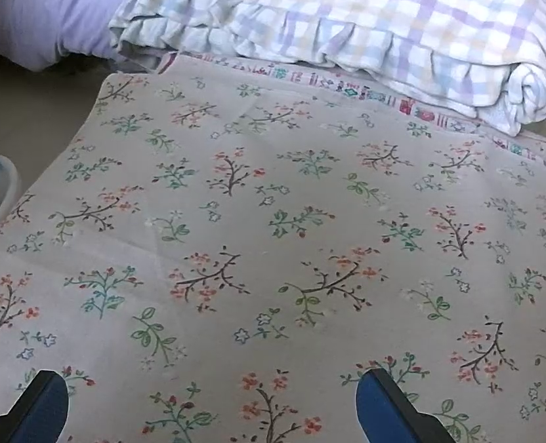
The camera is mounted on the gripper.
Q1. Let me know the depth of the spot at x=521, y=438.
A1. 19.6cm.

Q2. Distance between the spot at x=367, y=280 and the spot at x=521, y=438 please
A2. 15.8cm.

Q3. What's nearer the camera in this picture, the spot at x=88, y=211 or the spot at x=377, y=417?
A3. The spot at x=377, y=417.

